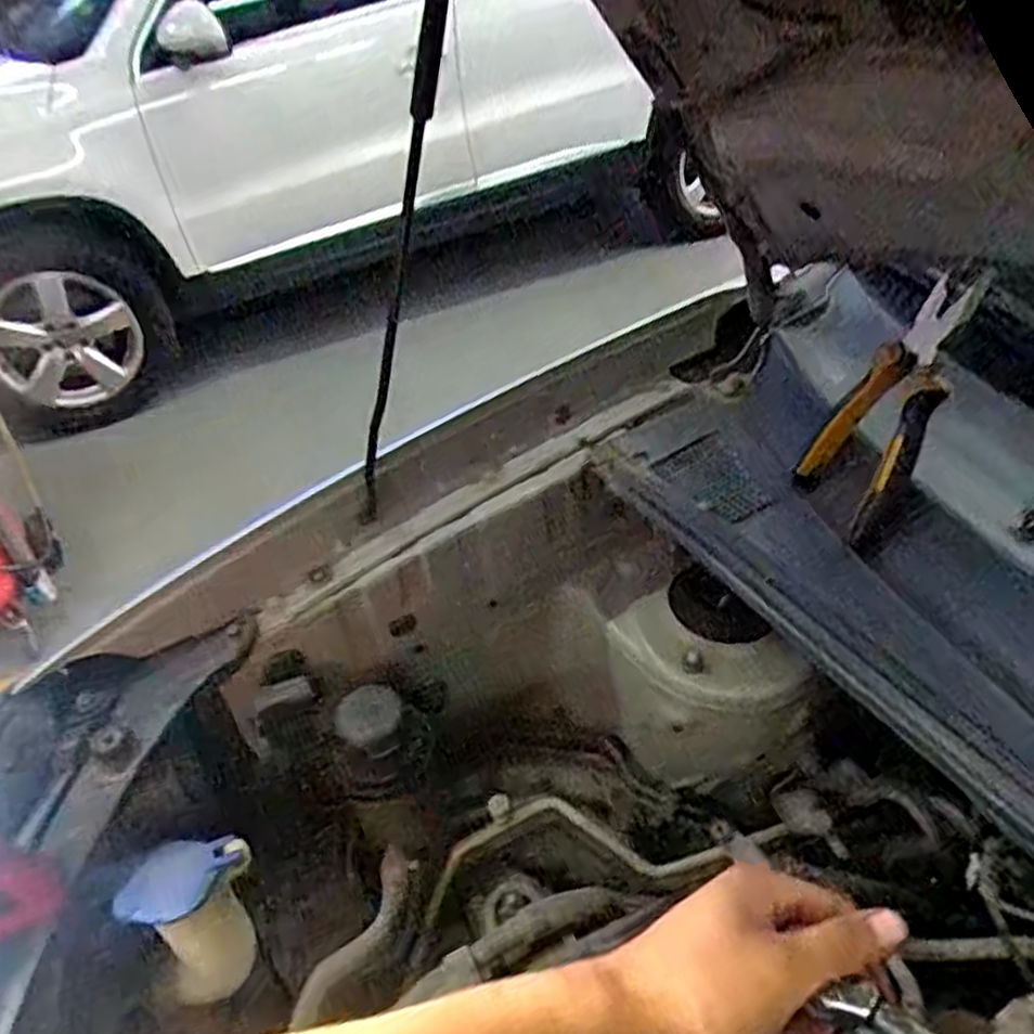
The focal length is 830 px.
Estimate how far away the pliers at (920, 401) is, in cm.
55.9
